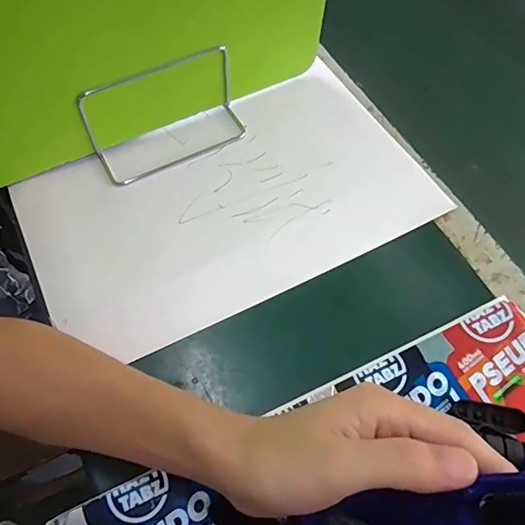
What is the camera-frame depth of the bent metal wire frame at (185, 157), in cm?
42.6
